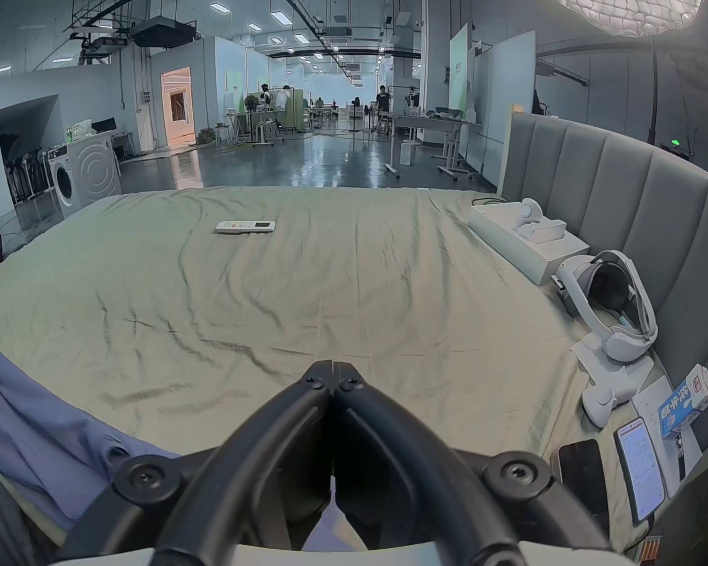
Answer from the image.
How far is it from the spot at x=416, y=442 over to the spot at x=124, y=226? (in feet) 3.3
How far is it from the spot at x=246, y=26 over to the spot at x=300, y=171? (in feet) 18.8
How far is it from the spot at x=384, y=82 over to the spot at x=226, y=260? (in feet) 22.7
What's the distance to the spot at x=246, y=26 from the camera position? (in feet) 14.6
